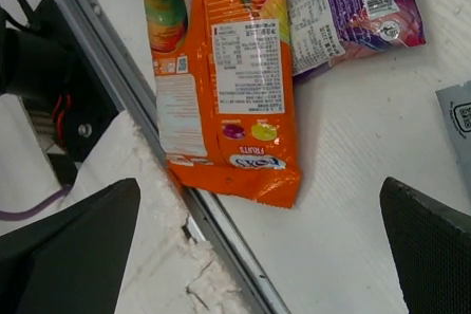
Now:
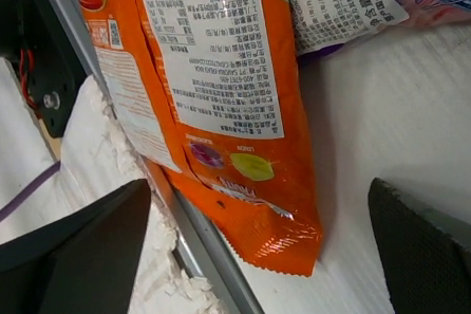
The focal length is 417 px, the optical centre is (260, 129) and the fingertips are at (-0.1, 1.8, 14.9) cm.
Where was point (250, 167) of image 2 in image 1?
[263, 132]
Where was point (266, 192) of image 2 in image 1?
[270, 149]
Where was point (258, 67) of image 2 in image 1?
[275, 74]
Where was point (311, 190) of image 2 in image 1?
[295, 149]
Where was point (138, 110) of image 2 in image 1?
[184, 113]
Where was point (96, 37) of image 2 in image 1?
[163, 69]
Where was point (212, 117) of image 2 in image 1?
[244, 104]
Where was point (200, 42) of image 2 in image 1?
[245, 62]
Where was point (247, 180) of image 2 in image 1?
[260, 141]
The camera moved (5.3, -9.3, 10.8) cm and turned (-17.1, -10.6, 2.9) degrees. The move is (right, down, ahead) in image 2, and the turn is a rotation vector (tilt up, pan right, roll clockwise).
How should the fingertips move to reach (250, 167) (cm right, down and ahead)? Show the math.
Same point in image 1: (263, 132)
Lens distortion: small
Without the rotation = (263, 132) rotated by (17.1, 10.6, -2.9) degrees = (340, 0)
Parallax in y = 0 − 167 = -167 px
Pixels from centre = 0 − 129 = -129 px
Depth = (focal length × move down − pixels from centre × move ahead) ÷ parallax = (417 × (-9.3) − (-129) × 10.8) ÷ (-167) = (-3878.1 − (-1393.2)) ÷ (-167) = -2484.9 ÷ (-167) = 14.9 cm
Right of the camera = (x − centre x) × depth ÷ focal length = (250 − 260) × 14.9 ÷ 417 = -0.4 cm
Down from the camera = (y − centre y) × depth ÷ focal length = (167 − 129) × 14.9 ÷ 417 = 1.4 cm
From the fingertips = (right, down, depth) − fingertips = (-0.4, 1.4, 14.9) − (-0.1, 1.8, 14.9) = (-0.3, -0.4, 0.0) cm
If I closed now, would that point be between the fingertips? yes
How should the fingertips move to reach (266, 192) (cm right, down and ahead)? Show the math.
Same point in image 1: (270, 149)
Lens distortion: small
Without the rotation = (270, 149) rotated by (17.1, 10.6, -2.9) degrees = (348, 18)
Parallax in y = 18 − 192 = -174 px
Pixels from centre = 18 − 129 = -111 px
Depth = (focal length × move down − pixels from centre × move ahead) ÷ parallax = (417 × (-9.3) − (-111) × 10.8) ÷ (-174) = (-3878.1 − (-1198.8)) ÷ (-174) = -2679.3 ÷ (-174) = 15.4 cm
Right of the camera = (x − centre x) × depth ÷ focal length = (266 − 260) × 15.4 ÷ 417 = 0.2 cm
Down from the camera = (y − centre y) × depth ÷ focal length = (192 − 129) × 15.4 ÷ 417 = 2.3 cm
From the fingertips = (right, down, depth) − fingertips = (0.2, 2.3, 15.4) − (-0.1, 1.8, 14.9) = (0.3, 0.5, 0.5) cm
If I closed now, would that point be between the fingertips? yes
